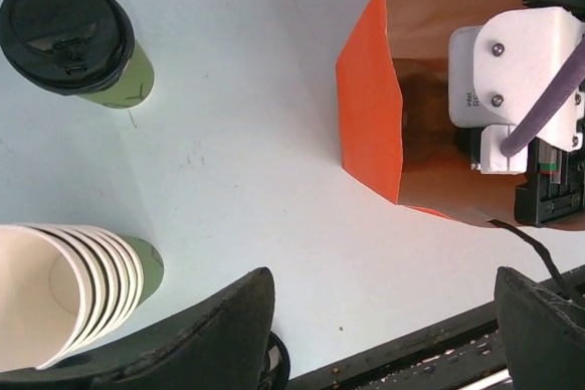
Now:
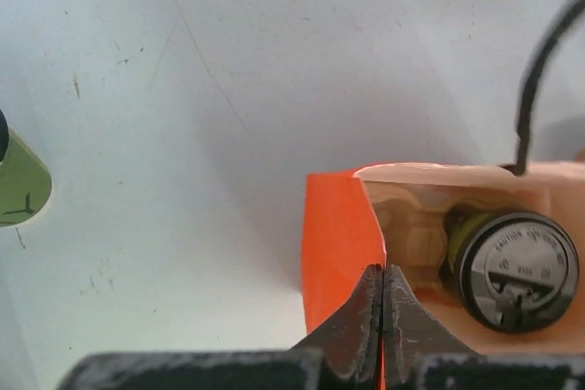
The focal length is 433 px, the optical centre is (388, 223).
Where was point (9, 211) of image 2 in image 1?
[129, 97]
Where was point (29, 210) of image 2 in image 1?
[141, 96]
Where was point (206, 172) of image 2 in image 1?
[276, 71]
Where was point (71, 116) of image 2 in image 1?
[163, 12]
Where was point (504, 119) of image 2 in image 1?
hidden
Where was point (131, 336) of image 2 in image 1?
[220, 203]
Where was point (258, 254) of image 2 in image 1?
[318, 146]
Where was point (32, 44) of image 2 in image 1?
out of view
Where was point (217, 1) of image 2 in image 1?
out of view
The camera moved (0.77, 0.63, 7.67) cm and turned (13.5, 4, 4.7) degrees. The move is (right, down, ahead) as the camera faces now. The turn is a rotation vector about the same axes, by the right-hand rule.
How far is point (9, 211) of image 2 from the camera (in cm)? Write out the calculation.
In image 1: (129, 97)
Lens distortion: small
Without the rotation = (129, 97) rotated by (-13.5, -4, -4.7) degrees = (91, 222)
Disparity in x = 91 - 9 = 82 px
Pixels from centre = 91 - 388 = -297 px
Depth = (focal length · move right - pixels from centre · move ahead) / disparity = (433 · 0.77 - (-297) · 7.67) / 82 = (333.41 - (-2277.99)) / 82 = 2611.4 / 82 = 31.8 cm
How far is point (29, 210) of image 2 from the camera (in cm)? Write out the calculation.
In image 1: (141, 96)
Lens distortion: small
Without the rotation = (141, 96) rotated by (-13.5, -4, -4.7) degrees = (103, 220)
Disparity in x = 103 - 29 = 74 px
Pixels from centre = 103 - 388 = -285 px
Depth = (focal length · move right - pixels from centre · move ahead) / disparity = (433 · 0.77 - (-285) · 7.67) / 74 = (333.41 - (-2185.95)) / 74 = 2519.36 / 74 = 34.0 cm
